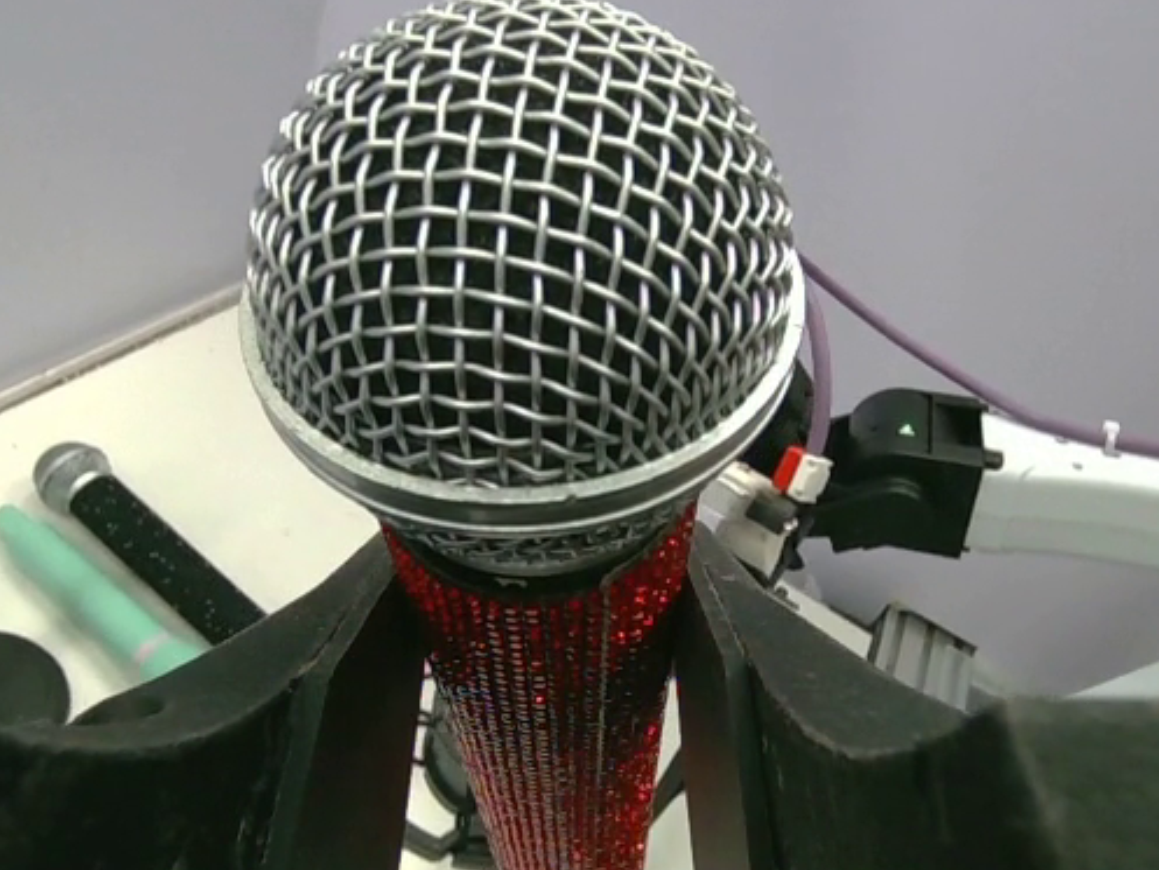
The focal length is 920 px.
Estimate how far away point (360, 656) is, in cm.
9.8
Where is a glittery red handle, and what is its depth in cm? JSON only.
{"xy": [553, 682], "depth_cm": 11.2}
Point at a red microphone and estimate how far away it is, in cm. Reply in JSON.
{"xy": [523, 304], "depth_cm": 6.8}
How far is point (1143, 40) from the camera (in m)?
0.595
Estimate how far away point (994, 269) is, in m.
0.707
